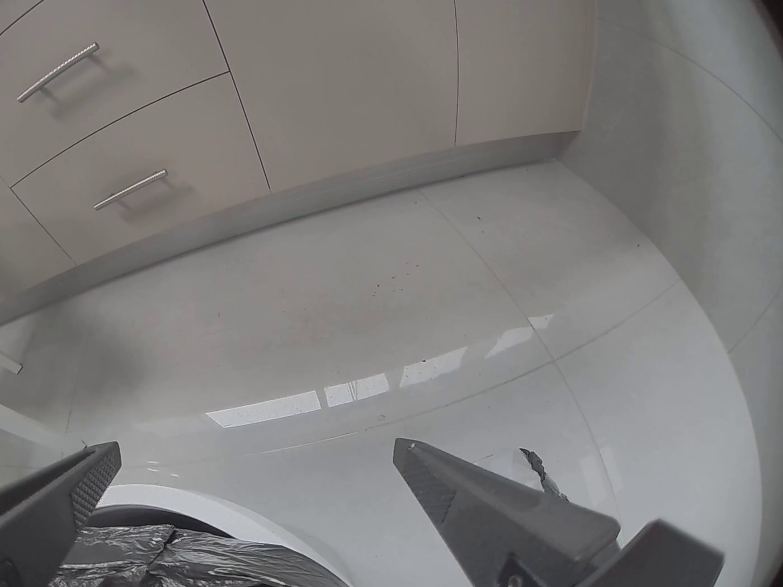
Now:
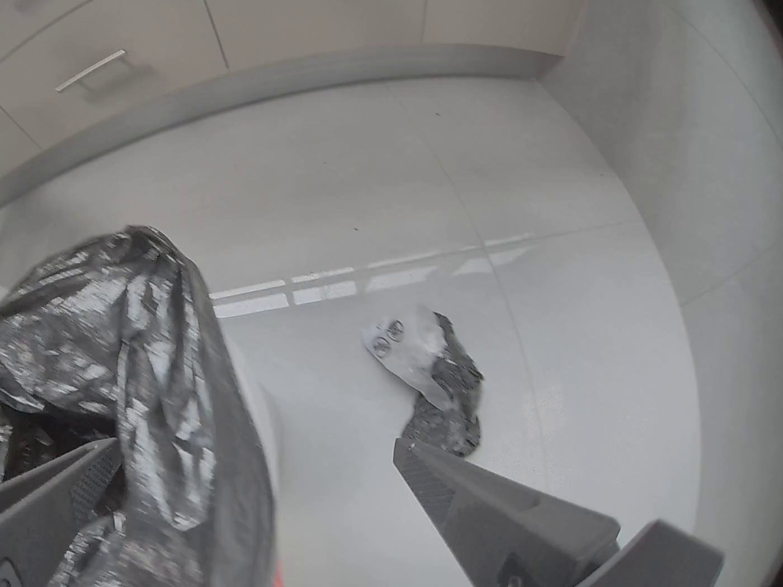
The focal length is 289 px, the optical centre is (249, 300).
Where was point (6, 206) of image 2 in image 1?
[36, 313]
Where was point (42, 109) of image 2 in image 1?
[78, 225]
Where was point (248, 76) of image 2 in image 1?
[287, 194]
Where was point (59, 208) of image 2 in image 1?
[92, 323]
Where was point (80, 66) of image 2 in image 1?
[119, 184]
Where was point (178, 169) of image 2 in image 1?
[220, 293]
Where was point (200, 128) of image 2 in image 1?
[240, 248]
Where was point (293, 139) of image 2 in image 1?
[340, 260]
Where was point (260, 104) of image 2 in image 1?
[299, 221]
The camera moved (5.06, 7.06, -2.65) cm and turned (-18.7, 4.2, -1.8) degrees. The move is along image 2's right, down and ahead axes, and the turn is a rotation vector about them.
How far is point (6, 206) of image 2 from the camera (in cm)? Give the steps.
Same point in image 1: (36, 313)
Lens distortion: too large to triangulate
Depth by eye ≈ 70.0 cm
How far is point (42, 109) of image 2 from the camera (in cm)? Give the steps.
Same point in image 1: (78, 225)
Lens distortion: too large to triangulate
Depth by eye ≈ 44.0 cm
